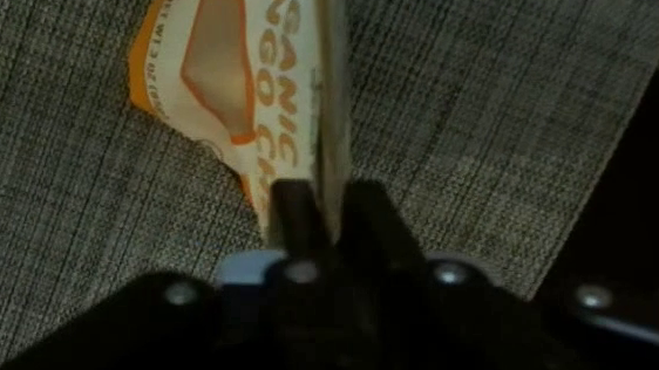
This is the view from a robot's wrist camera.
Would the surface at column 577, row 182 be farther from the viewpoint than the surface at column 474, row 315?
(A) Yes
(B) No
(A) Yes
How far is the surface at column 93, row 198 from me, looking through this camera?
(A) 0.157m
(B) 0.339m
(B) 0.339m
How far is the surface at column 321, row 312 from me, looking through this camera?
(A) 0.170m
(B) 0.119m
(B) 0.119m
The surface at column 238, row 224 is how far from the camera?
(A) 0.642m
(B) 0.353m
(B) 0.353m
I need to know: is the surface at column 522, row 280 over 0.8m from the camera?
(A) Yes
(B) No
(B) No
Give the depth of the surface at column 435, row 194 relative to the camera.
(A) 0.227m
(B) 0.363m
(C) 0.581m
(B) 0.363m
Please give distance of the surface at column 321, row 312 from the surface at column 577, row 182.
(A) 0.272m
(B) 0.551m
(A) 0.272m
